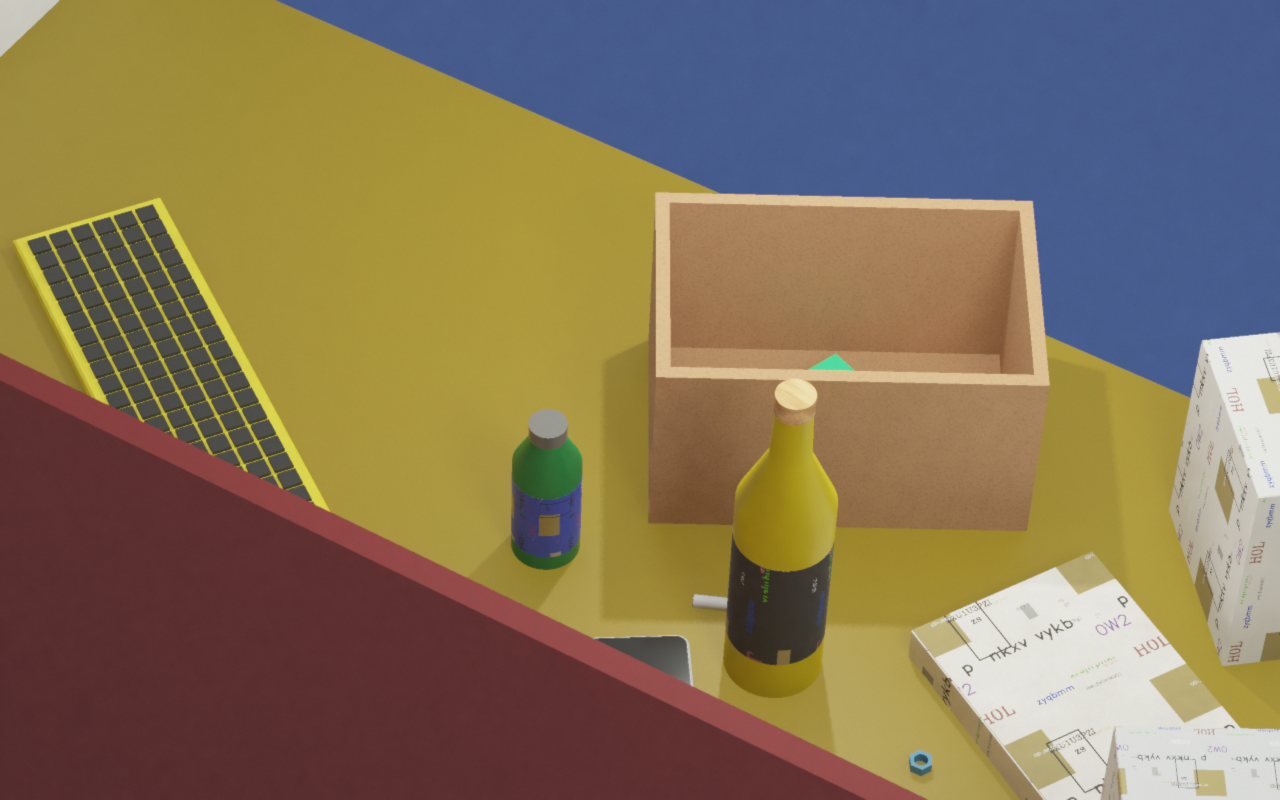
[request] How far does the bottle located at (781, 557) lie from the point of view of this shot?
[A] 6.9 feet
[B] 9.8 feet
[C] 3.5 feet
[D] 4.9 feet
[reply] B
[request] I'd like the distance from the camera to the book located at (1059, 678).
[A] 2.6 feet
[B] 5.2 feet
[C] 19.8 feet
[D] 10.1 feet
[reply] D
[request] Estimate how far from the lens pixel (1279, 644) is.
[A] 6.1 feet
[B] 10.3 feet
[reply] B
